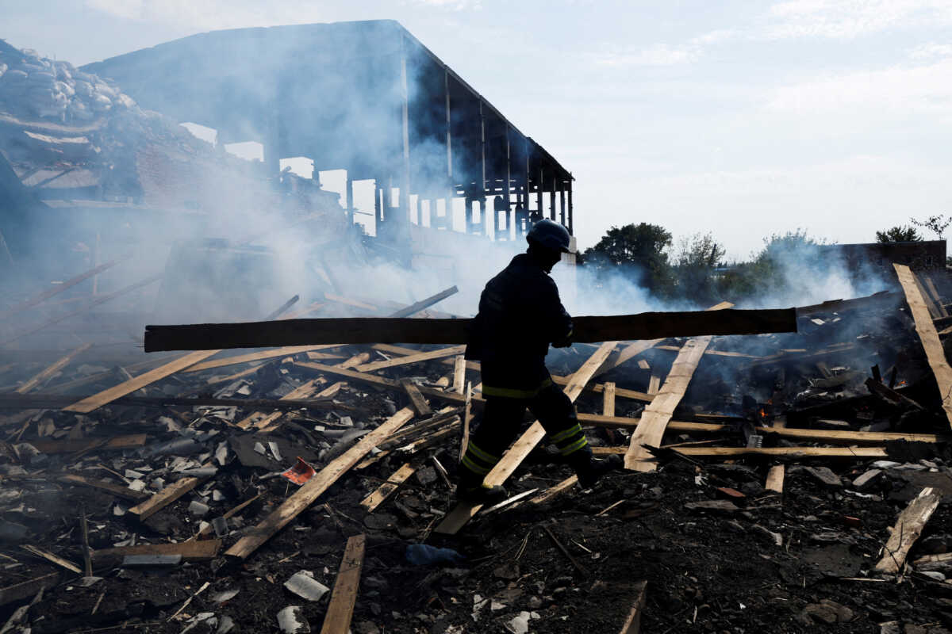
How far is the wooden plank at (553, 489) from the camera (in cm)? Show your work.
Opposite edges: (533, 503), (577, 479)
Physical size ≈ 35.1 cm
Size in pixels = √((577 − 533)² + (503 − 479)²) = 50 px
Focal length ≈ 560 px
Distance from the camera = focal length × physical size ÷ size in pixels = 560 × 35.1 ÷ 50 = 393.1 cm
